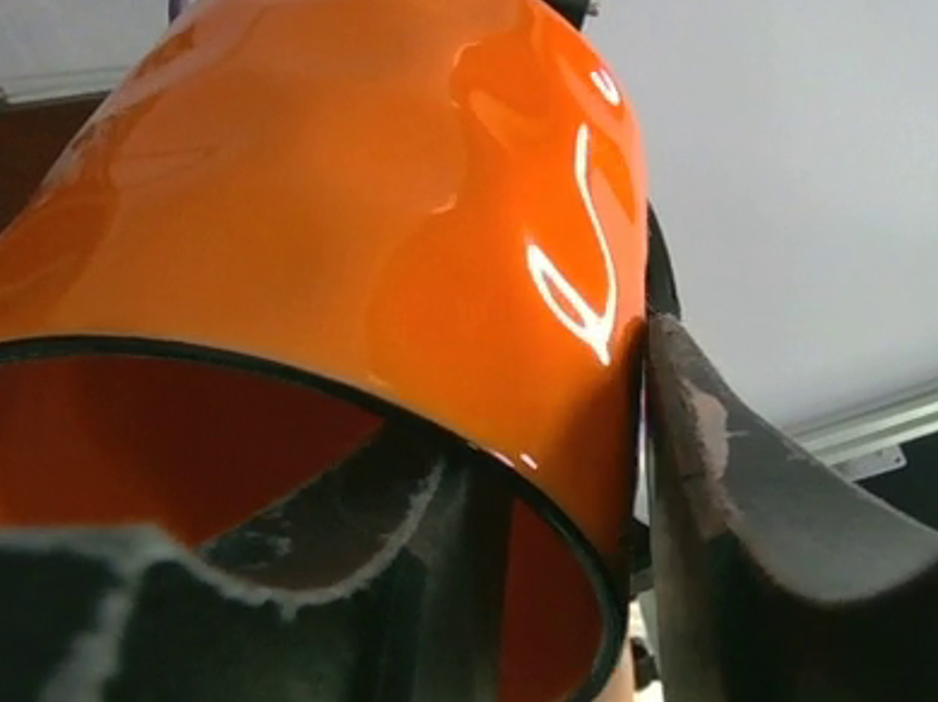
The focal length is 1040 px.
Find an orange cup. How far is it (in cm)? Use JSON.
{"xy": [321, 248], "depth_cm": 10.5}
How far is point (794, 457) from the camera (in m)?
0.094
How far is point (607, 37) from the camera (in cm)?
76.3
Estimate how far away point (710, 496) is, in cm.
8.5
